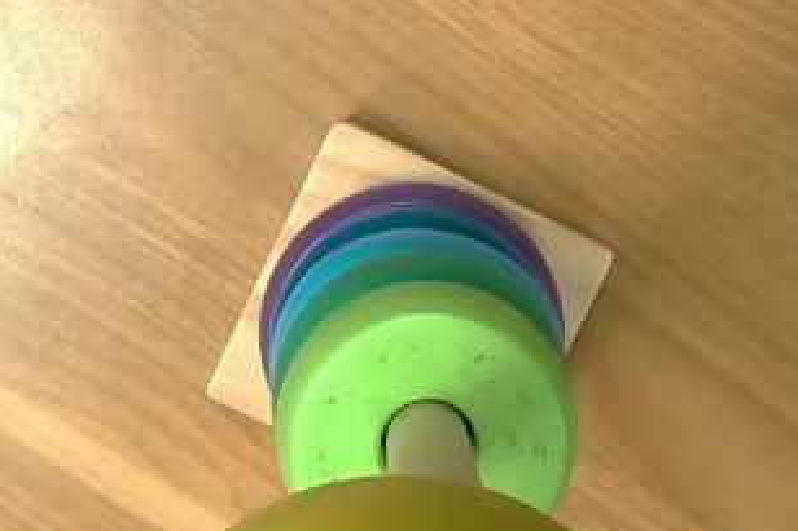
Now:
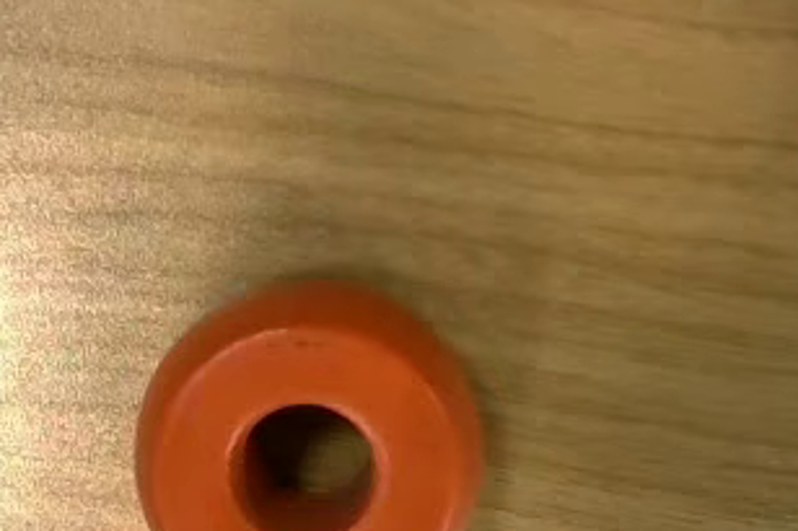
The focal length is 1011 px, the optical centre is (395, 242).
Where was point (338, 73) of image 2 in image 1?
out of view
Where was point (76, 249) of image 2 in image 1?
out of view
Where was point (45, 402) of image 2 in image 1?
out of view
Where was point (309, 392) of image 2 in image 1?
out of view
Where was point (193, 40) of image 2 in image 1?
out of view
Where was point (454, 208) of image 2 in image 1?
out of view
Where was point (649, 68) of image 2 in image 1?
out of view
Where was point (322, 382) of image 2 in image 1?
out of view
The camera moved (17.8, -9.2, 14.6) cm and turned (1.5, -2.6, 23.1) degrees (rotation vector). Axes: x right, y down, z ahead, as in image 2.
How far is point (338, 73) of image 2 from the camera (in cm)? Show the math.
Match in image 1: out of view, so can't triangulate
Estimated depth ≈ 13.5 cm
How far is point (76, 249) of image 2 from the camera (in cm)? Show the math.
Match in image 1: out of view, so can't triangulate
Estimated depth ≈ 13.6 cm
